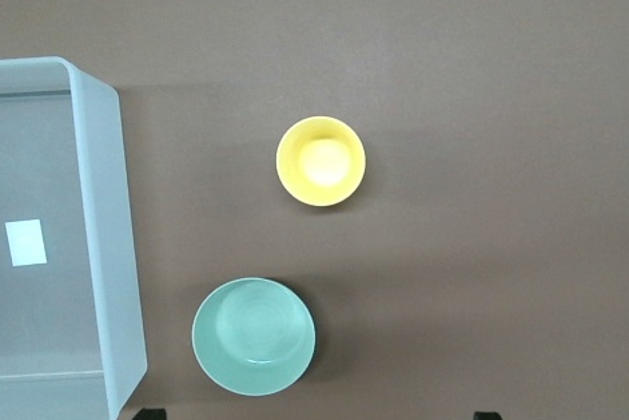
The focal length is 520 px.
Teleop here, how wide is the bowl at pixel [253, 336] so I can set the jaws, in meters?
It measures about 0.124 m.
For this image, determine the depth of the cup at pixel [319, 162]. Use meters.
About 0.519 m.
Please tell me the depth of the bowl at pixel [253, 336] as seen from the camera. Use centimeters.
It's 55.1 cm away.
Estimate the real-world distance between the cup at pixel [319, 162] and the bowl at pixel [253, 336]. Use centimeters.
About 19.8 cm, straight-line.
